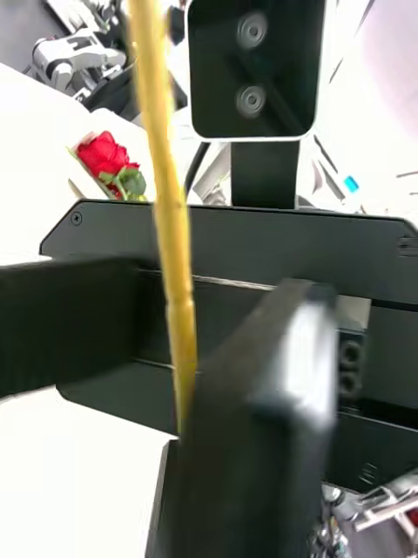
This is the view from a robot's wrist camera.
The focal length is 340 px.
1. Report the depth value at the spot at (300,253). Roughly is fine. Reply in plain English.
The camera is separated from the spot at (300,253) by 9 cm.
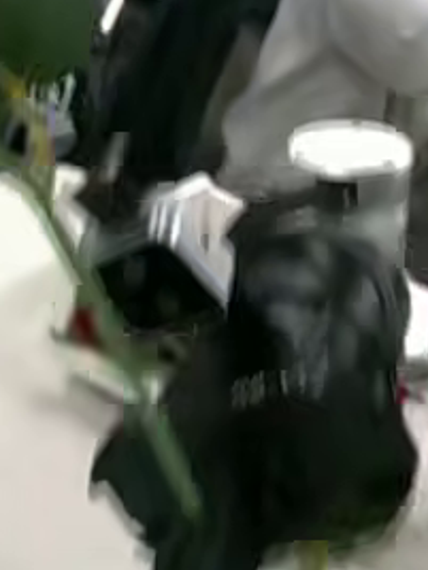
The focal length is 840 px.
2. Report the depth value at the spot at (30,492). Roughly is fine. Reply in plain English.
The camera is separated from the spot at (30,492) by 58 cm.
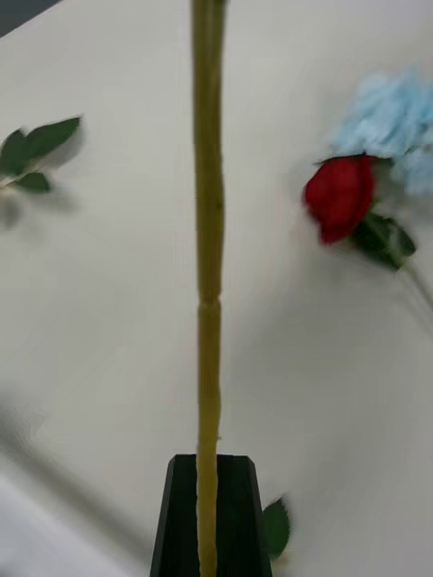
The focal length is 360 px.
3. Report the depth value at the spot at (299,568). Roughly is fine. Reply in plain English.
The camera is separated from the spot at (299,568) by 29 cm.
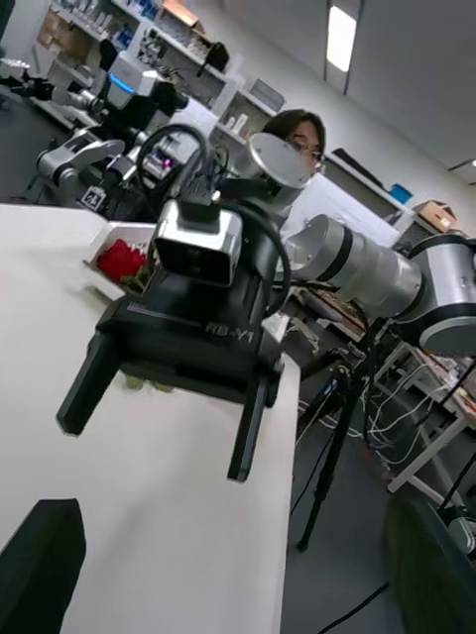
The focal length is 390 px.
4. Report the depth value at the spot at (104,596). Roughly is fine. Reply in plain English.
The camera is separated from the spot at (104,596) by 30 cm.
